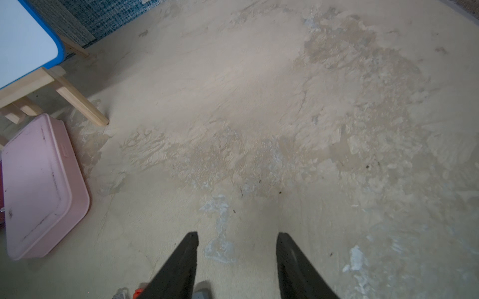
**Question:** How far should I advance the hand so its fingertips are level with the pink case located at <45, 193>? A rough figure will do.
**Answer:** 10 cm

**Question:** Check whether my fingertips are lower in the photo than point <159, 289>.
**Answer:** no

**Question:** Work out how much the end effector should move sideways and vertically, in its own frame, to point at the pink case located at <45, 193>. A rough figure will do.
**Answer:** left: 24 cm and down: 5 cm

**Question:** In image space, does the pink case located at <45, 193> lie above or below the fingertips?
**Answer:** above

